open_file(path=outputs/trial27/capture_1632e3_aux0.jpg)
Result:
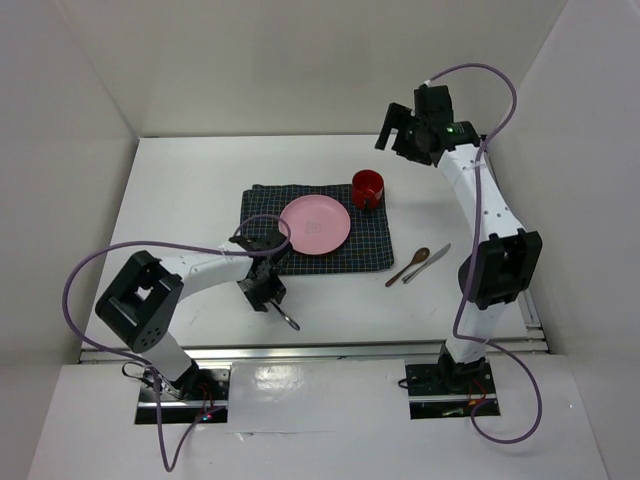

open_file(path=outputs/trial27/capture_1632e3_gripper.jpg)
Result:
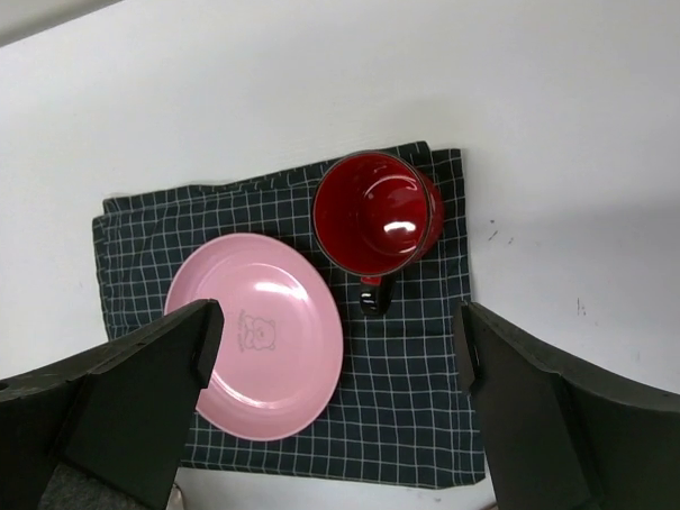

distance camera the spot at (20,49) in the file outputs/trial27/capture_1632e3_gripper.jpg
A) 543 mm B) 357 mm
A)

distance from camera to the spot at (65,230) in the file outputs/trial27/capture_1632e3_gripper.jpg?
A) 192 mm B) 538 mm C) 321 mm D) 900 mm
B)

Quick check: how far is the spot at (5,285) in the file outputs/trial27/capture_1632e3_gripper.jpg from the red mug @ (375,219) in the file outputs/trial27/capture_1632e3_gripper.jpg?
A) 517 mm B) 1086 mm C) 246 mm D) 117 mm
A)

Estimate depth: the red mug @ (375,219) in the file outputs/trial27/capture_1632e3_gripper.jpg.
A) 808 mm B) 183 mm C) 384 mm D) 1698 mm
C)

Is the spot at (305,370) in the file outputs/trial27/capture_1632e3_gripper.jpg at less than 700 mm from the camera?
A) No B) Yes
B)

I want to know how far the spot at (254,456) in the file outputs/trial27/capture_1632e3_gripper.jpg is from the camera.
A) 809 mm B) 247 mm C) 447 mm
C)

